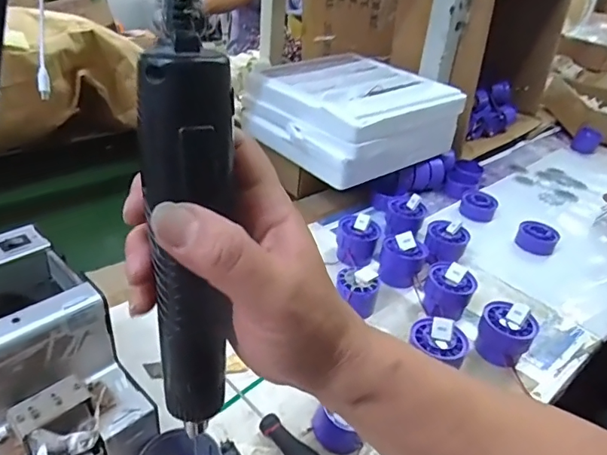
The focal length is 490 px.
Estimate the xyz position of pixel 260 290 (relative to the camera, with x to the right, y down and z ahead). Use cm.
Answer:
(-1.7, 2.5, 19.2)

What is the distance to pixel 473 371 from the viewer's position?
0.52 metres

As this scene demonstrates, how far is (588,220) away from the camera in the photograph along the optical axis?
814 mm

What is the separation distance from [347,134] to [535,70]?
2.178ft

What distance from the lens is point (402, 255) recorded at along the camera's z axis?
1.949ft

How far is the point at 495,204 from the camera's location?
0.78 m

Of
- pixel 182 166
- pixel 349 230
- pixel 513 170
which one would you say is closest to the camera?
pixel 182 166

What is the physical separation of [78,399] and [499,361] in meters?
0.40

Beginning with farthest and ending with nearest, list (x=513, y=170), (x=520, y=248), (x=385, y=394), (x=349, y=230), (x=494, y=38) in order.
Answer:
(x=494, y=38), (x=513, y=170), (x=520, y=248), (x=349, y=230), (x=385, y=394)

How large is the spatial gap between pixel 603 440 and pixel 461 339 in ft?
0.68

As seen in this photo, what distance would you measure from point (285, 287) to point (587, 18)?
2.48 m

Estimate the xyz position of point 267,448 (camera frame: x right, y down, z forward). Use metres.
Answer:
(-0.031, 0.190, 0.417)

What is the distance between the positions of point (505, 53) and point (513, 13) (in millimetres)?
83

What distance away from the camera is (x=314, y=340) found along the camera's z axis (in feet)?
0.69

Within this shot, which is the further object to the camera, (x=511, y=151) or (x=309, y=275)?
(x=511, y=151)

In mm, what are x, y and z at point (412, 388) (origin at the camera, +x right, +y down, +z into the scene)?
(54, 80, 240)

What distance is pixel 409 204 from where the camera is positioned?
0.69 metres

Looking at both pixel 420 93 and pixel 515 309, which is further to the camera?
pixel 420 93

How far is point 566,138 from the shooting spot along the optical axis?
1.12 meters

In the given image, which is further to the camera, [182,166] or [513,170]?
[513,170]

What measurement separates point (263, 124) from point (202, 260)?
0.63 meters

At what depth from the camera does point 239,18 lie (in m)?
1.82

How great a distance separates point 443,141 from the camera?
828 millimetres
